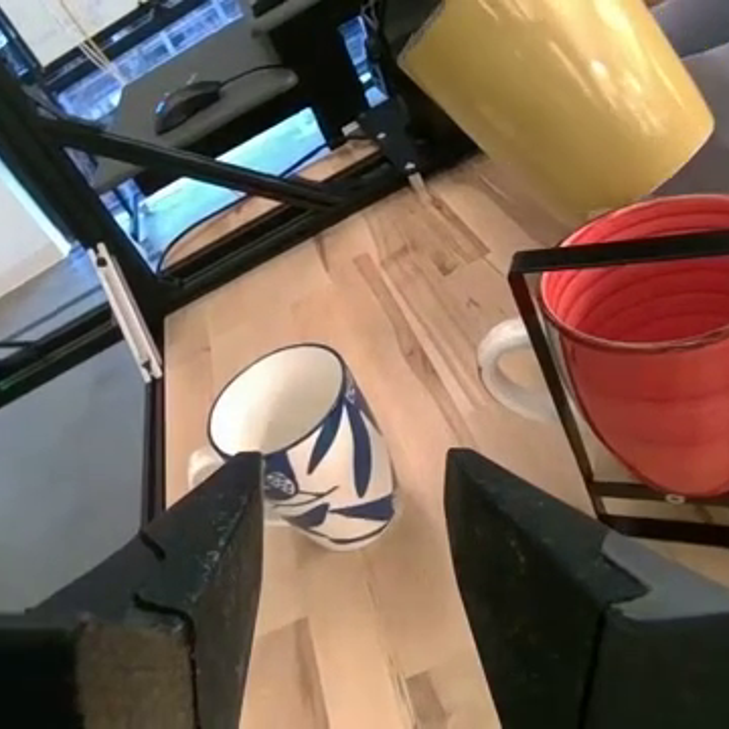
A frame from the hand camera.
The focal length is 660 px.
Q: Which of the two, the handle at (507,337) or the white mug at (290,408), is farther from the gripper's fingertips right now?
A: The white mug.
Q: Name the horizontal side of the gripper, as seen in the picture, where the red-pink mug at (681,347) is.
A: Right.
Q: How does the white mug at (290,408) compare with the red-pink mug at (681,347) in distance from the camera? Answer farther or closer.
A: Farther.
